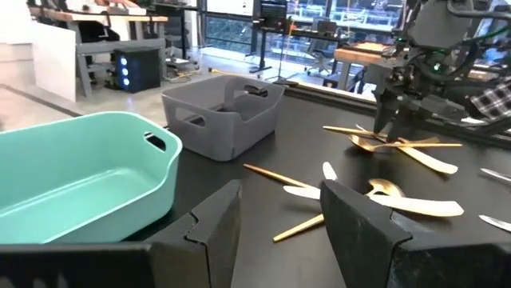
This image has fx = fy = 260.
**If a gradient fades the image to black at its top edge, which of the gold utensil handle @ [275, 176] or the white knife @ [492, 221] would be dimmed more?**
the gold utensil handle

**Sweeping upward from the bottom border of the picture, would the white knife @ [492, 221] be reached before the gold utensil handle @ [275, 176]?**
yes

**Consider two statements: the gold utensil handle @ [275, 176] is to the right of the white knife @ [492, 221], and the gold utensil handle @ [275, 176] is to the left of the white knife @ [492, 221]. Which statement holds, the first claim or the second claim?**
the second claim

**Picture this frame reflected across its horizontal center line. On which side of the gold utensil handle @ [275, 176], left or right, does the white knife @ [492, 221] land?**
right

